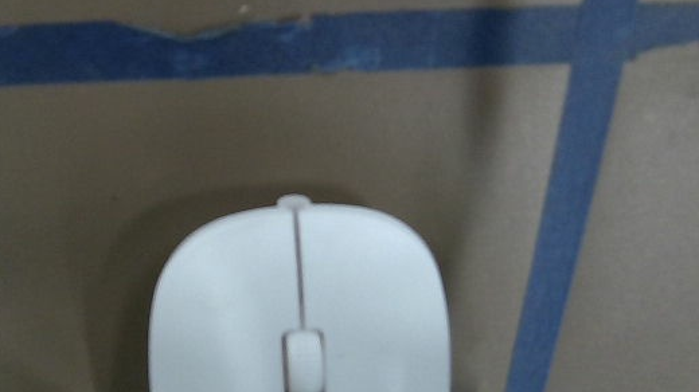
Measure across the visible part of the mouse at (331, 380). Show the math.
Actual span ≈ 5.9 cm
Edges: (149, 380), (449, 380)
Span in the image = 449 − 149 = 300 px
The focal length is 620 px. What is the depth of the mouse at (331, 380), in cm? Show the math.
Depth = focal length × actual span / span in the image = 620 × 5.9 / 300 = 12.2 cm
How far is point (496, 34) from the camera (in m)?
0.11
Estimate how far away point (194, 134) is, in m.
0.11
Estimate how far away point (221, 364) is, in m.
0.12
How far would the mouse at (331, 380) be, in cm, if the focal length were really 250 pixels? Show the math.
Depth = focal length × actual span / span in the image = 250 × 5.9 / 300 = 4.9 cm
